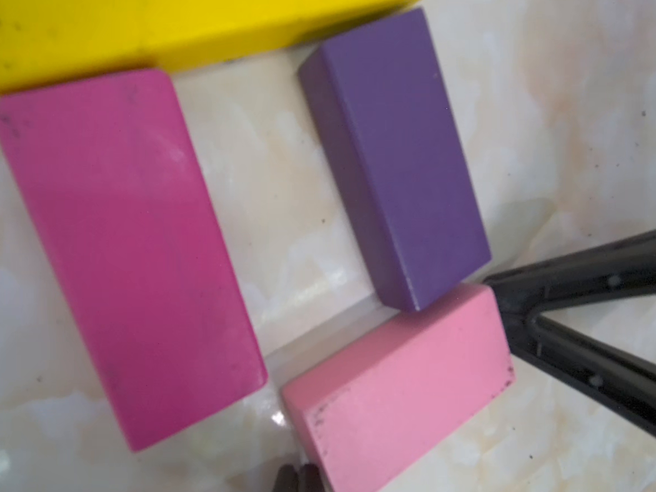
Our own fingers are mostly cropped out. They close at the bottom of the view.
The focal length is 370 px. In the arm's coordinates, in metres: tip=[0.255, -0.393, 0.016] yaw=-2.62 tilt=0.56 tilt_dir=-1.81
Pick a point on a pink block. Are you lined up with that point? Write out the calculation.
Pink block: pixel (395, 395)
Going straight down, the gripper lands at: (296, 481)
Error right in the image ≈ 0.018 m
Error up in the image ≈ 0.024 m
Image right, in the arm's axes = (cos(yaw), sin(yaw)) = (cos(-2.62), sin(-2.62)) = (-0.867, -0.498)
Image up, in the arm's axes = (-sin(yaw), cos(yaw)) = (0.498, -0.867)
Move = error right × image right + error up × image up = 0.018 × (-0.867, -0.498) + 0.024 × (0.498, -0.867) = (-0.004, -0.030) m
Target = tip + move = (0.255, -0.393) + (-0.004, -0.030) = (0.251, -0.423) m
Distance to move = √((-0.004)² + (-0.030)²) = 0.030 m
Lined up (within 0.02 m)? 0.030 ≥ 0.02, so no
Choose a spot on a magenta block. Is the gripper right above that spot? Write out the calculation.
Magenta block: pixel (124, 251)
Going straight down, the gripper lands at: (296, 481)
Error right in the image ≈ -0.039 m
Error up in the image ≈ 0.057 m
Image right, in the arm's axes = (cos(yaw), sin(yaw)) = (cos(-2.62), sin(-2.62)) = (-0.867, -0.498)
Image up, in the arm's axes = (-sin(yaw), cos(yaw)) = (0.498, -0.867)
Move = error right × image right + error up × image up = -0.039 × (-0.867, -0.498) + 0.057 × (0.498, -0.867) = (0.062, -0.030) m
Target = tip + move = (0.255, -0.393) + (0.062, -0.030) = (0.317, -0.423) m
Distance to move = √(0.062² + (-0.030)²) = 0.069 m
Lined up (within 0.02 m)? 0.069 ≥ 0.02, so no
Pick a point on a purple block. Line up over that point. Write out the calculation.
Purple block: pixel (395, 159)
Going straight down, the gripper lands at: (296, 481)
Error right in the image ≈ 0.017 m
Error up in the image ≈ 0.076 m
Image right, in the arm's axes = (cos(yaw), sin(yaw)) = (cos(-2.62), sin(-2.62)) = (-0.867, -0.498)
Image up, in the arm's axes = (-sin(yaw), cos(yaw)) = (0.498, -0.867)
Move = error right × image right + error up × image up = 0.017 × (-0.867, -0.498) + 0.076 × (0.498, -0.867) = (0.023, -0.074) m
Target = tip + move = (0.255, -0.393) + (0.023, -0.074) = (0.278, -0.467) m
Distance to move = √(0.023² + (-0.074)²) = 0.077 m
Lined up before the move (within 0.02 m)? 0.077 ≥ 0.02, so no
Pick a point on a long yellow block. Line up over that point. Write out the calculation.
Long yellow block: pixel (175, 3)
Going straight down, the gripper lands at: (296, 481)
Error right in the image ≈ -0.030 m
Error up in the image ≈ 0.096 m
Image right, in the arm's axes = (cos(yaw), sin(yaw)) = (cos(-2.62), sin(-2.62)) = (-0.867, -0.498)
Image up, in the arm's axes = (-sin(yaw), cos(yaw)) = (0.498, -0.867)
Move = error right × image right + error up × image up = -0.030 × (-0.867, -0.498) + 0.096 × (0.498, -0.867) = (0.074, -0.068) m
Target = tip + move = (0.255, -0.393) + (0.074, -0.068) = (0.329, -0.461) m
Distance to move = √(0.074² + (-0.068)²) = 0.100 m
Lined up before the move (within 0.02 m)? 0.100 ≥ 0.02, so no
